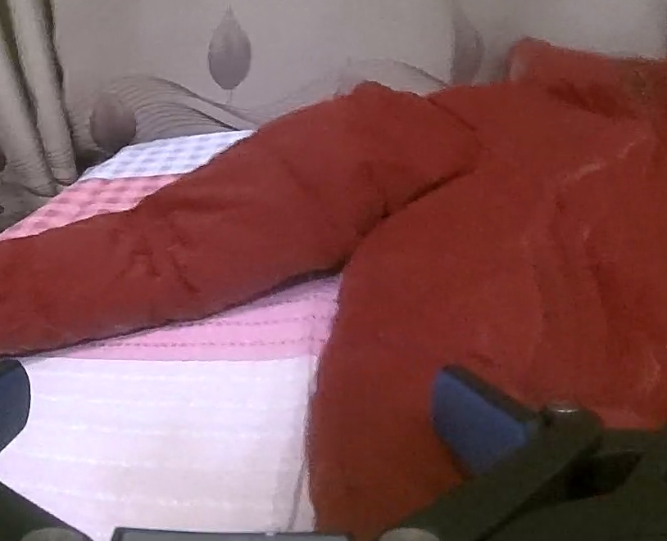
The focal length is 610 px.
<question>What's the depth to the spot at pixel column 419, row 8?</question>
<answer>59.0 centimetres.</answer>
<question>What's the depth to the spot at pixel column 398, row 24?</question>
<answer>60.3 centimetres.</answer>
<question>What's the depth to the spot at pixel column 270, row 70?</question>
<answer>65.2 centimetres.</answer>
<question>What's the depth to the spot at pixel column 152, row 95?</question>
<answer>67.0 centimetres.</answer>
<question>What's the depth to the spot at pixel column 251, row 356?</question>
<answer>30.7 centimetres.</answer>
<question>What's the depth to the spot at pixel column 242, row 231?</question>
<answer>36.1 centimetres.</answer>
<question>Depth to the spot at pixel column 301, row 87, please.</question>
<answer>66.0 centimetres.</answer>
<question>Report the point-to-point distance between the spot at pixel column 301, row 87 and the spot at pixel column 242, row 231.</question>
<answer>35.0 centimetres.</answer>
